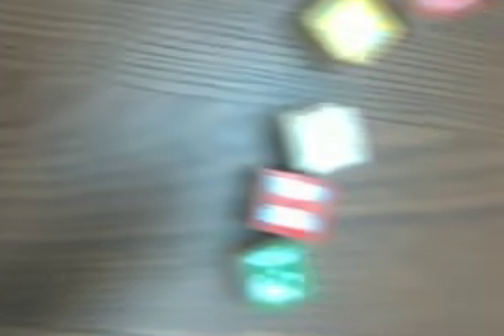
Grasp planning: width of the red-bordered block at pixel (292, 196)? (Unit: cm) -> 3.9 cm.
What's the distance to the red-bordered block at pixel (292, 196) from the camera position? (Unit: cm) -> 29.6 cm.
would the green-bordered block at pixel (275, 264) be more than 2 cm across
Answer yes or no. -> Yes.
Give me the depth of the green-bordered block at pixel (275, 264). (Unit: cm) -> 29.4 cm.
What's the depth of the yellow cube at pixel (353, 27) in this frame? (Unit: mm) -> 303 mm.
